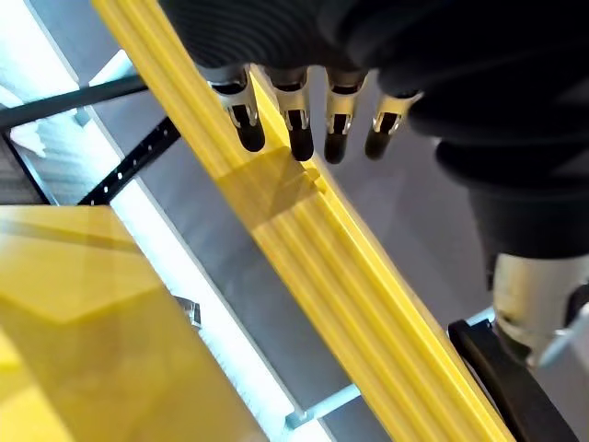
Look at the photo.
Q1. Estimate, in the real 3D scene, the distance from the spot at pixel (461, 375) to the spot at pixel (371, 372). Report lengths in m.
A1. ~0.050 m

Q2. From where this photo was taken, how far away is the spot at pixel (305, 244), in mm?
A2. ~165 mm

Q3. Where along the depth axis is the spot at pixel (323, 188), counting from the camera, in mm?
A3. ~164 mm

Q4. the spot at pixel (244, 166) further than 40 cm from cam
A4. no

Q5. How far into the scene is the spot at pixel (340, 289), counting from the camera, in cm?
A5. ~16.2 cm

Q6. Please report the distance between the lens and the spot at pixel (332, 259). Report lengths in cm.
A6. ~16.2 cm

